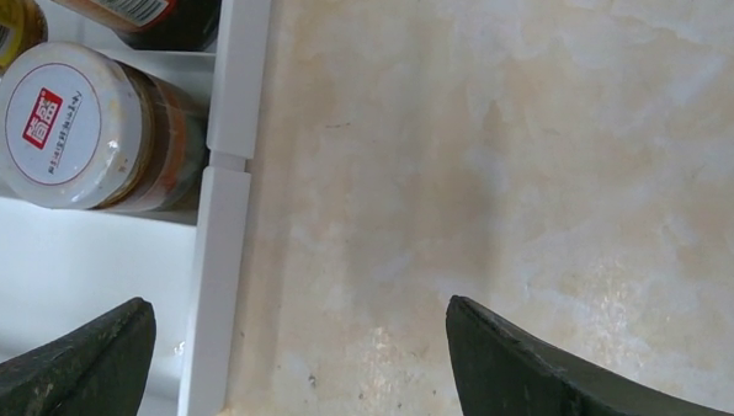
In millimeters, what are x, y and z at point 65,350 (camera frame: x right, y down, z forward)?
(-57, 27, 94)

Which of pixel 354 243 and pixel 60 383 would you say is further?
pixel 354 243

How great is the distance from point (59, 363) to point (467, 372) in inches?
3.58

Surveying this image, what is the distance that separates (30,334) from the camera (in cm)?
30.2

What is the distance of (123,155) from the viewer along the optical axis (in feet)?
0.60

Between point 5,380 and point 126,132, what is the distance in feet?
0.39

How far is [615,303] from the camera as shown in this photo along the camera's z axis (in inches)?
9.35

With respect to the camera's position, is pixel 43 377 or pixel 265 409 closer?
pixel 43 377

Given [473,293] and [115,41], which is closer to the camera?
[473,293]

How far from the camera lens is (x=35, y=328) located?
0.30 metres

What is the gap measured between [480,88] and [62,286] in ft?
0.84

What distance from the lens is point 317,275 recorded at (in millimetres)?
266

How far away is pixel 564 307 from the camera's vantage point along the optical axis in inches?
9.52

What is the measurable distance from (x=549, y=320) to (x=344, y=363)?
9.8 cm

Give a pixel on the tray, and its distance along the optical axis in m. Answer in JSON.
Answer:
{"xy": [217, 243], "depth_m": 0.245}

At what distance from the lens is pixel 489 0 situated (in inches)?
9.91

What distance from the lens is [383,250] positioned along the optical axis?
0.852 feet

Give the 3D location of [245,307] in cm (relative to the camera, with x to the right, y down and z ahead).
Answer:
(-6.4, 5.2, 27.4)
